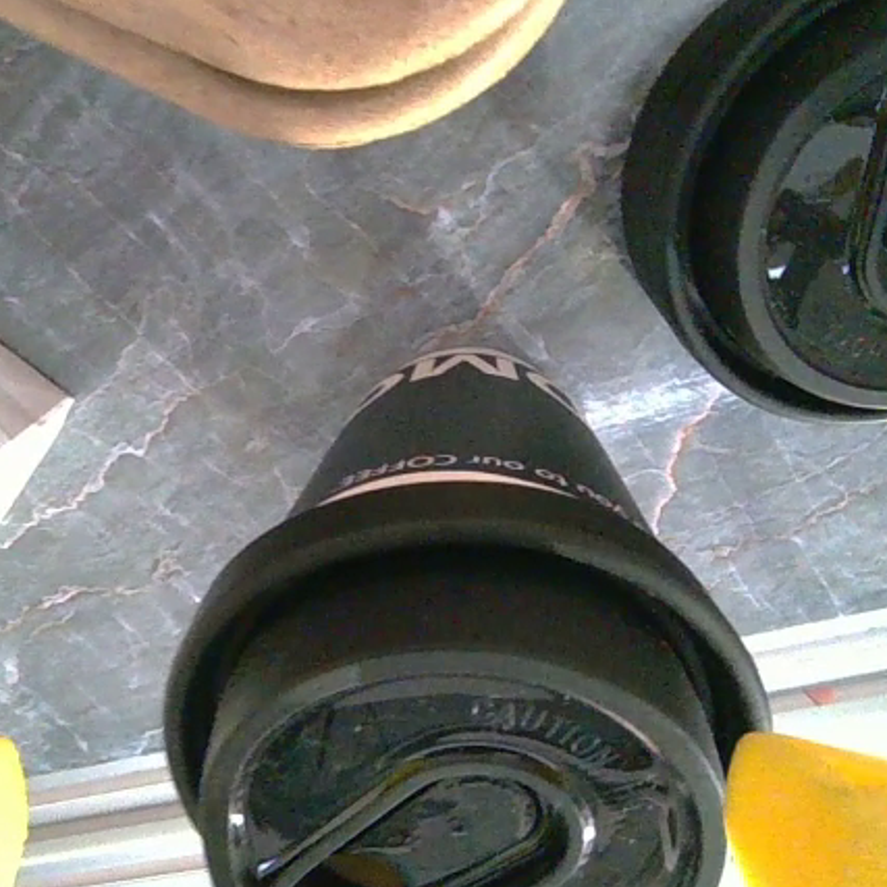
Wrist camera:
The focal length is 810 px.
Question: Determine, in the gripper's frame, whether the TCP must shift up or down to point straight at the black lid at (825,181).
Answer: up

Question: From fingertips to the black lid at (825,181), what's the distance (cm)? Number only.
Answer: 12.0

